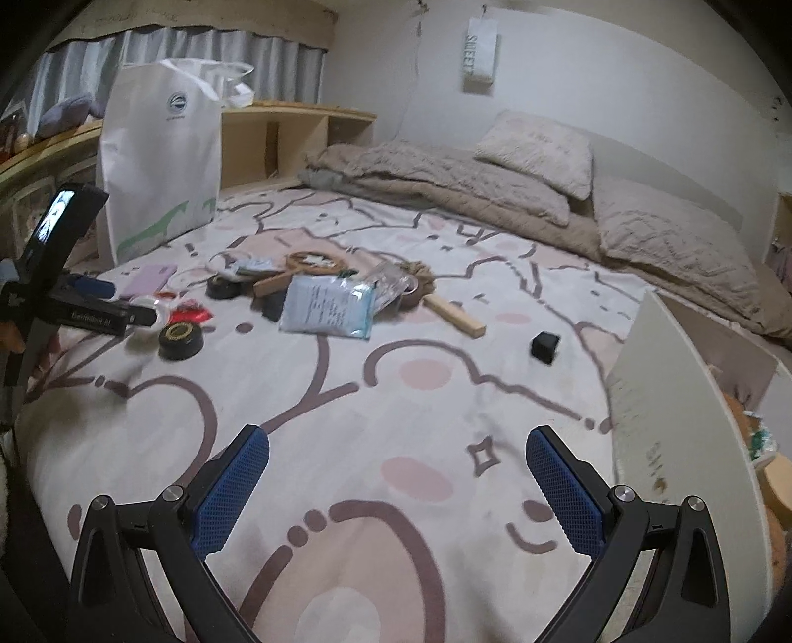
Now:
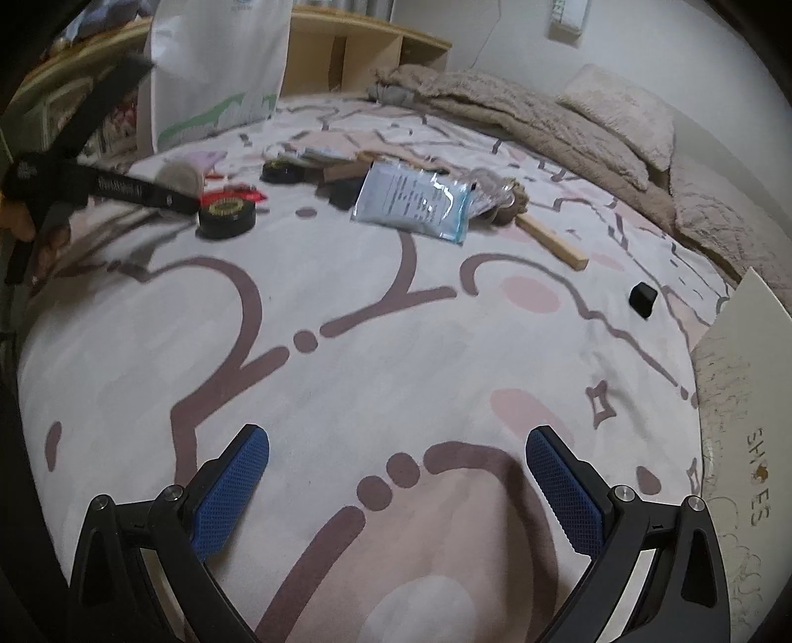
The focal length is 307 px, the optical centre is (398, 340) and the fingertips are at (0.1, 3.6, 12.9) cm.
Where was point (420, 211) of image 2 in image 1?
[331, 317]
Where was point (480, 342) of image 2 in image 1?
[375, 424]
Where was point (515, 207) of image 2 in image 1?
[419, 291]
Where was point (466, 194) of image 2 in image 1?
[370, 293]
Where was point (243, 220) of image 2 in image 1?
[194, 342]
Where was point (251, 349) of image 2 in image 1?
[212, 448]
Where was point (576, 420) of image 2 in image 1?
[457, 472]
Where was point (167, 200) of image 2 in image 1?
[130, 318]
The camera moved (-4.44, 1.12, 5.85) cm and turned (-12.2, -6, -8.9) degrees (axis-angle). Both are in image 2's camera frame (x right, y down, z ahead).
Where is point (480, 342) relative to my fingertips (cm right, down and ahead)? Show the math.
Match in image 1: (375, 424)
Lens distortion: small
With the camera's turn undone = (375, 424) rotated by (12.2, 6, 8.9) degrees = (400, 355)
Parallax in x = 400 - 480 = -80 px
Pixels from centre = 400 - 398 = 2 px
Depth = (focal length * move right - pixels from centre * move ahead) / parallax = (307 * (-4.44) - 2 * 5.85) / (-80) = (-1363.08 - 11.7) / (-80) = -1374.78 / (-80) = 17.2 cm
Right of the camera = (x - centre x) * depth / focal length = (480 - 398) * 17.2 / 307 = 4.6 cm
Down from the camera = (y - centre y) * depth / focal length = (342 - 340) * 17.2 / 307 = 0.1 cm
From the fingertips = (right, down, depth) - fingertips = (4.6, 0.1, 17.2) - (0.1, 3.6, 12.9) = (4.5, -3.5, 4.3) cm
Would closing now pinch that exact spot? no
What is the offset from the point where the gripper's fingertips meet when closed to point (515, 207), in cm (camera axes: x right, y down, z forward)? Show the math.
Match in image 1: (419, 291)
Lens distortion: too large to triangulate
Depth by eye: about 27.9 cm
Right of the camera: about 12.1 cm
Down from the camera: about -13.7 cm
From the fingertips = (right, down, depth) - fingertips = (12.1, -13.7, 27.9) - (0.1, 3.6, 12.9) = (12.0, -17.3, 15.0) cm
Would closing now pinch that exact spot? no
